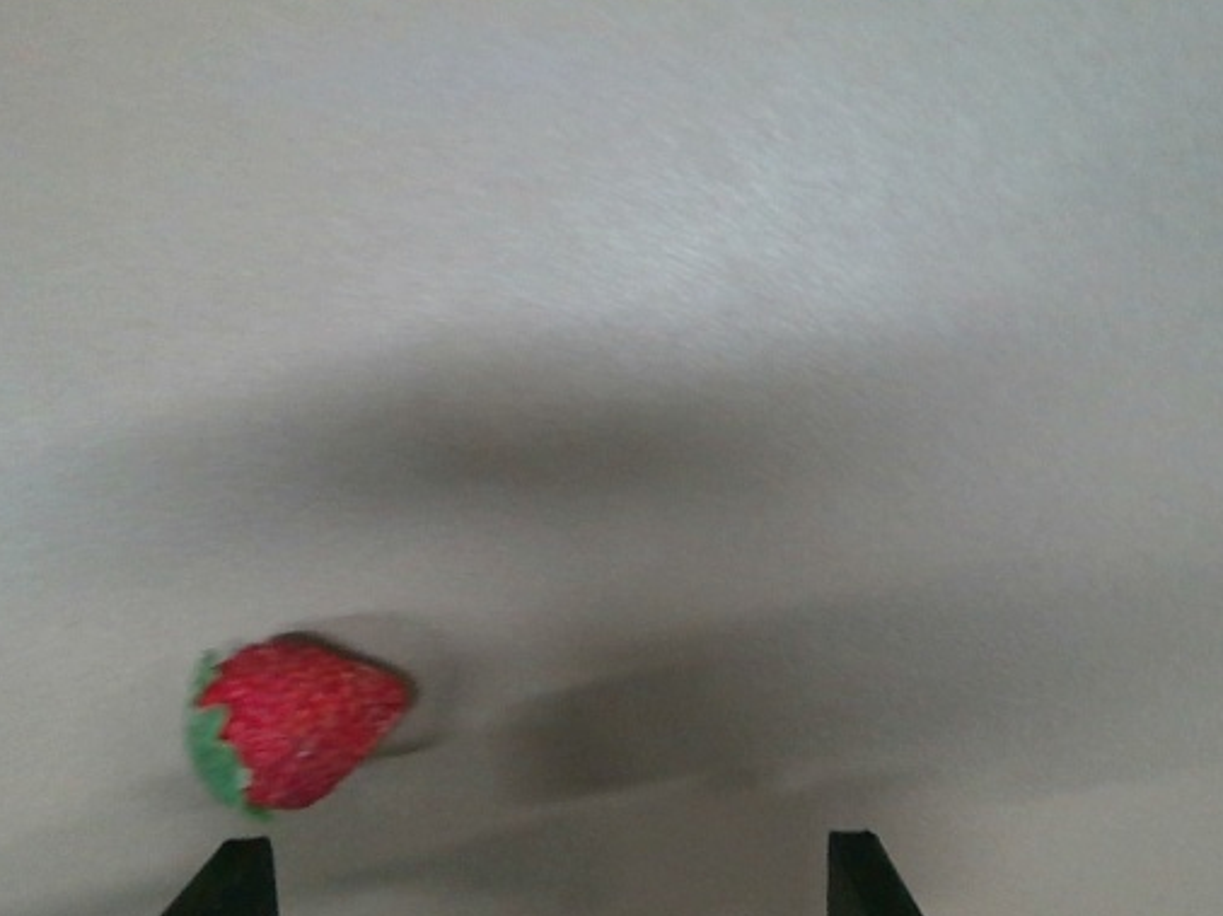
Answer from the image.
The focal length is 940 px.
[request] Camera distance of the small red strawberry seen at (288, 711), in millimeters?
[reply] 162 millimeters
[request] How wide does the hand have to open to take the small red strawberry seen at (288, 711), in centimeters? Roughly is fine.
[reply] 3 centimeters
